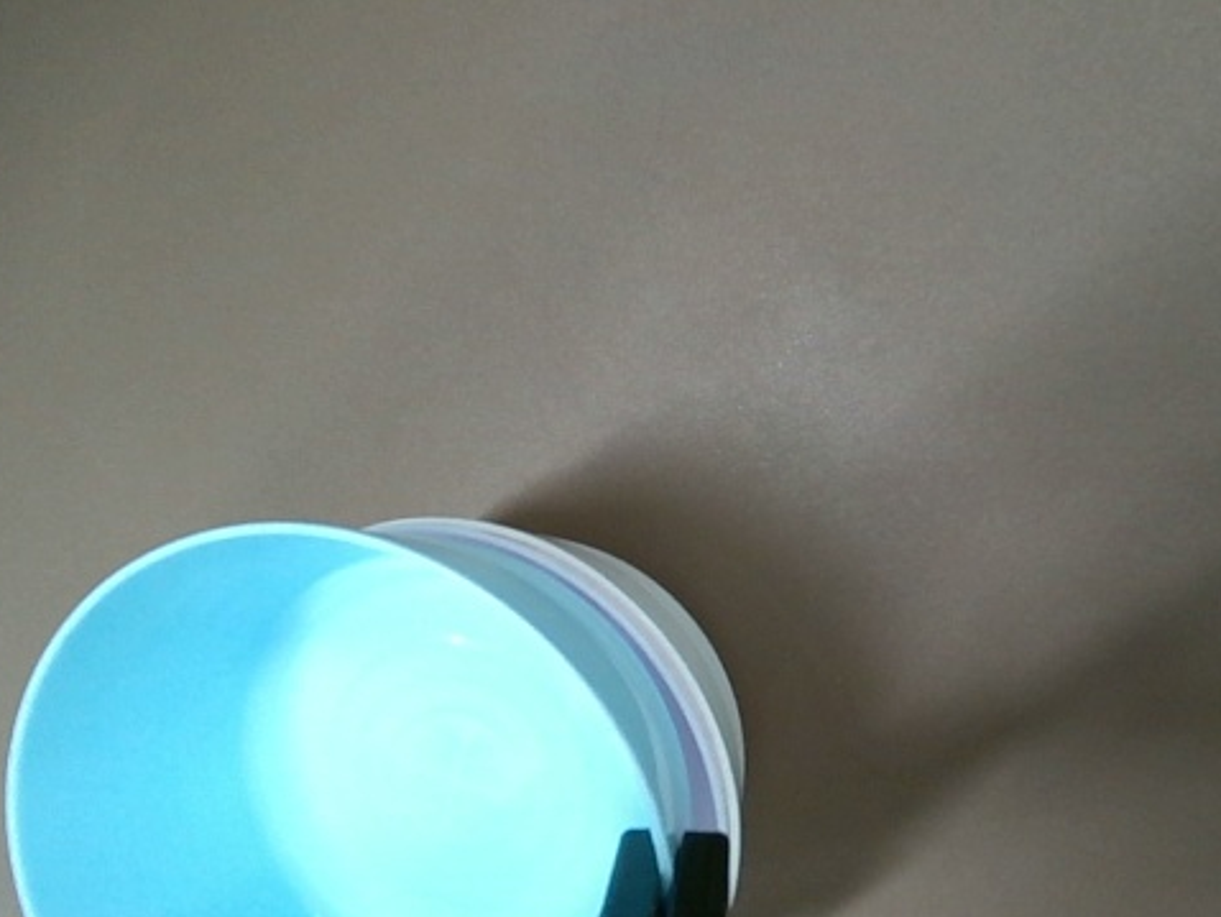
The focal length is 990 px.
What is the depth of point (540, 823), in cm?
20.2
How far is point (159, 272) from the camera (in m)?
0.262
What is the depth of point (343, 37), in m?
0.240
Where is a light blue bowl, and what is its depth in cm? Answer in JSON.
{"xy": [315, 752], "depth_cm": 20.2}
